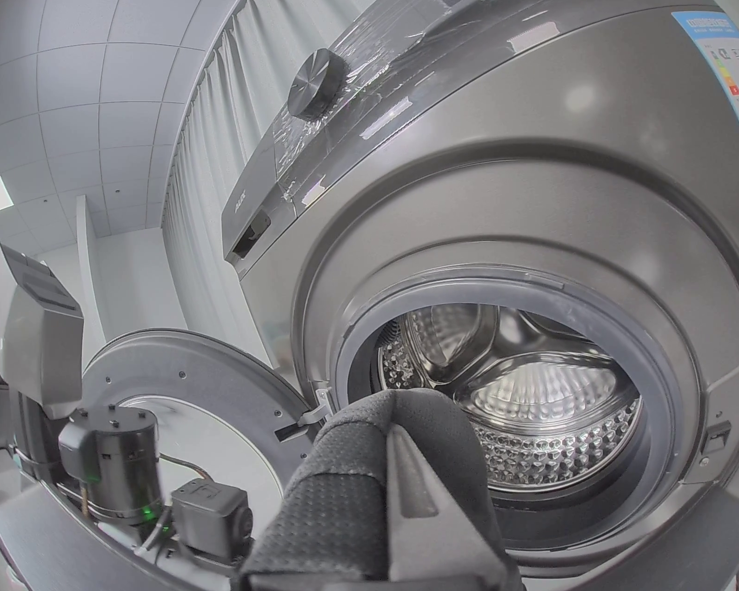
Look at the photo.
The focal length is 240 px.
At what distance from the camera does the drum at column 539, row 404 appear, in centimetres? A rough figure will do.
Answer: About 37 cm.
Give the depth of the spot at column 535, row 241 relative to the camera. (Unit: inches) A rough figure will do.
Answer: Around 4 in.
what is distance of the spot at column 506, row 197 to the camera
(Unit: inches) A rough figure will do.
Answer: About 4 in.
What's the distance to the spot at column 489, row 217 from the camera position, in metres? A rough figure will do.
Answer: The depth is 0.12 m.
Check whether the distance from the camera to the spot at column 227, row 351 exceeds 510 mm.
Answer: No
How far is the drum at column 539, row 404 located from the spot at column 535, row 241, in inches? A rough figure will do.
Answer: I'd say 17 in.
